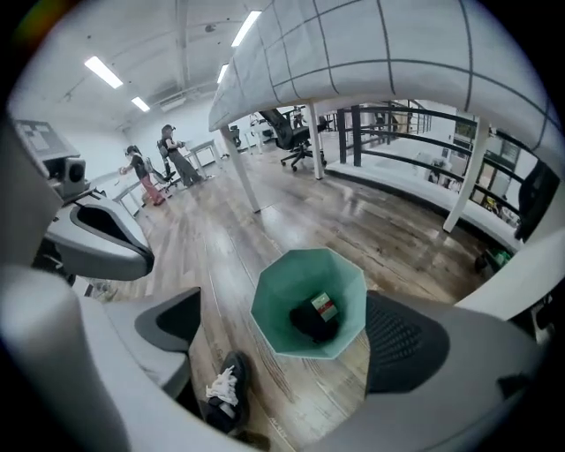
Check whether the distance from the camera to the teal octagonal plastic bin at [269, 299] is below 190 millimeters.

no

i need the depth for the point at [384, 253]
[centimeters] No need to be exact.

51 centimeters

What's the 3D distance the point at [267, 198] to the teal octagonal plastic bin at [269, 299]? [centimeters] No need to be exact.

96 centimeters

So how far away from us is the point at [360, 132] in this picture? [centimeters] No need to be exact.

83 centimeters

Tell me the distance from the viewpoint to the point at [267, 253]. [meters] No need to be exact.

0.68 meters

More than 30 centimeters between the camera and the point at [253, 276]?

yes

